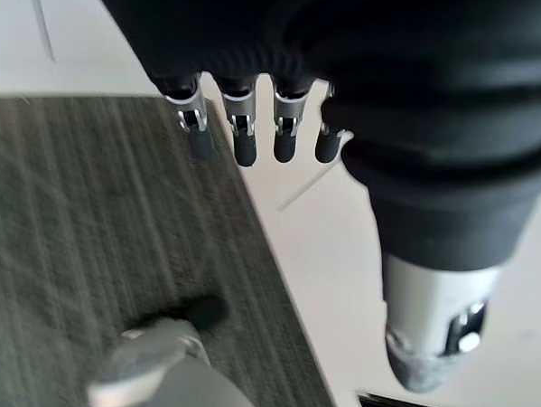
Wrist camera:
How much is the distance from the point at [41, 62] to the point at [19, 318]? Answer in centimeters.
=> 51.1cm
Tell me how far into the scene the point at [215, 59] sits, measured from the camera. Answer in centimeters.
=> 7.0cm
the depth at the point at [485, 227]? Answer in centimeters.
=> 4.2cm
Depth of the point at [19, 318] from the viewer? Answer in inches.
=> 19.8in
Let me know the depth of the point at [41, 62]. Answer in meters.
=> 0.615m
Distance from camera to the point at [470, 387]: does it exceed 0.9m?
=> No
